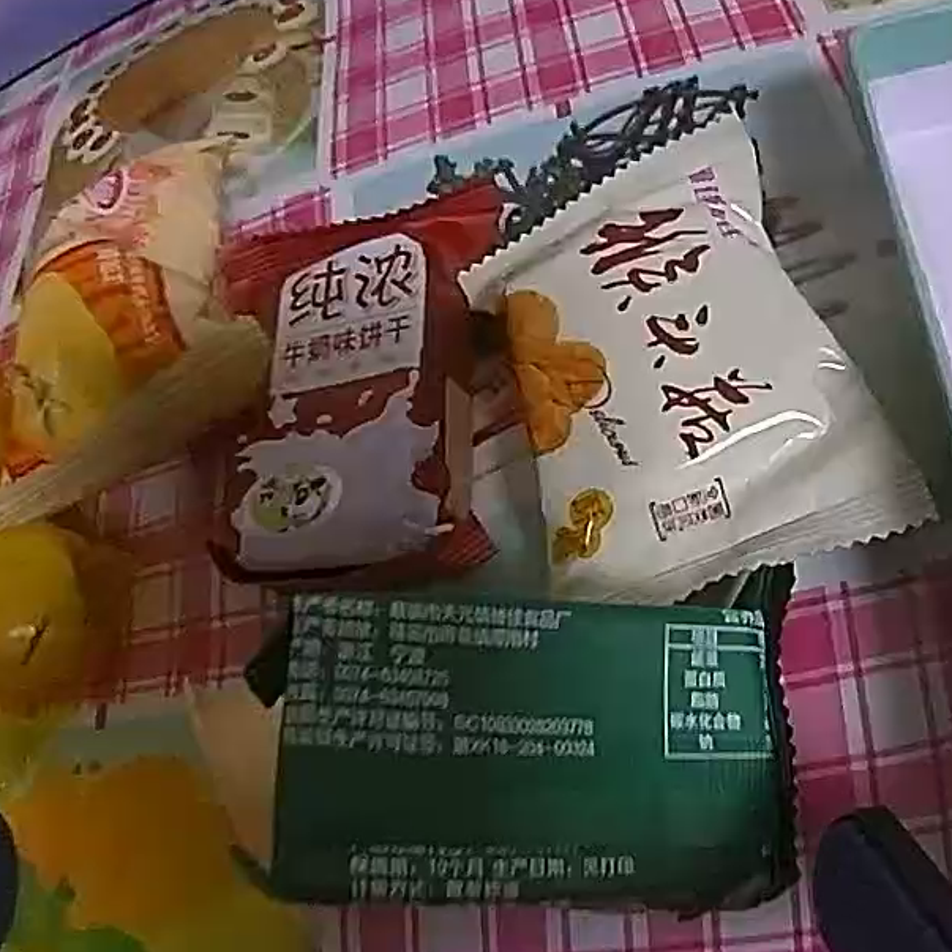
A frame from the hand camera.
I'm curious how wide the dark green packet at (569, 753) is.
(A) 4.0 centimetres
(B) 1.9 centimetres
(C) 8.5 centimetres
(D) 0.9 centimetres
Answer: A
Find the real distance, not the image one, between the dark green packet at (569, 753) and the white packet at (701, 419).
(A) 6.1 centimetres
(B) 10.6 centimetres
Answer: A
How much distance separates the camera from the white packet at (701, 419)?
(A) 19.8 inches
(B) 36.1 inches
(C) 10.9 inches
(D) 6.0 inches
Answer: D
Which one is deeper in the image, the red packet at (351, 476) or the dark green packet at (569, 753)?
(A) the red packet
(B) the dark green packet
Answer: A
